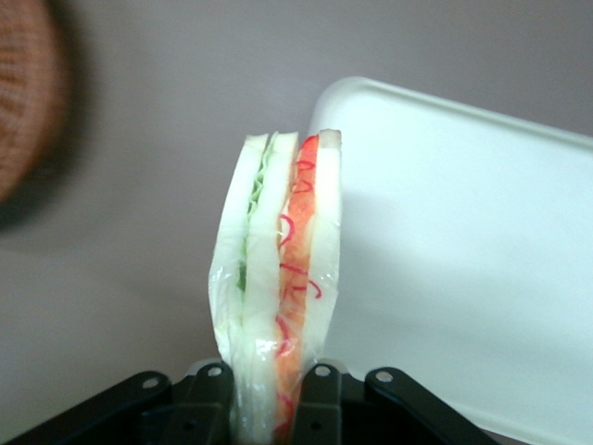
Taking depth into account, pixel <486, 217> and pixel <570, 70> are 131 millimetres apart.
The segment joining pixel <66, 402> and pixel <69, 343> has a length of 70 millimetres.
The z-distance from the camera to pixel <99, 345> is 375 millimetres.
Pixel <159, 233> sits 348 millimetres from the camera.
Out of pixel <457, 141> and pixel <69, 343>, closest to the camera is pixel <457, 141>.
Pixel <99, 345> and pixel <457, 141> are 402 millimetres apart.
The distance from the camera to pixel <66, 402> is 390 millimetres.
Pixel <486, 217> is at a depth of 309 millimetres.
